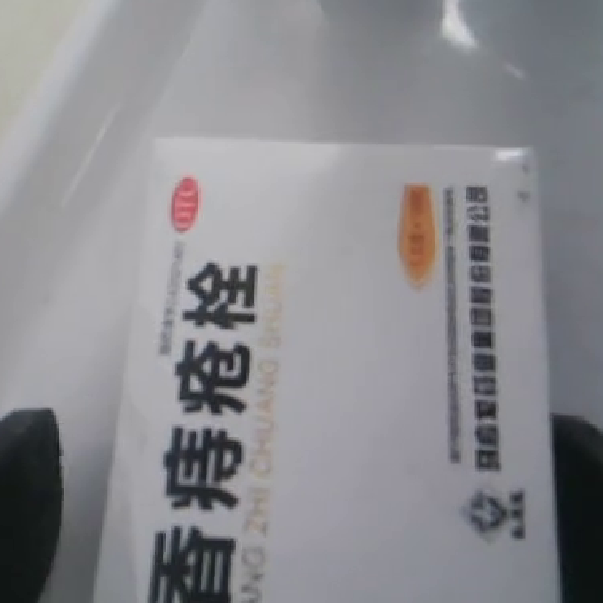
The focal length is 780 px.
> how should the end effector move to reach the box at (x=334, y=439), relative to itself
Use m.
0.003 to the right / 0.018 up / 0.019 back
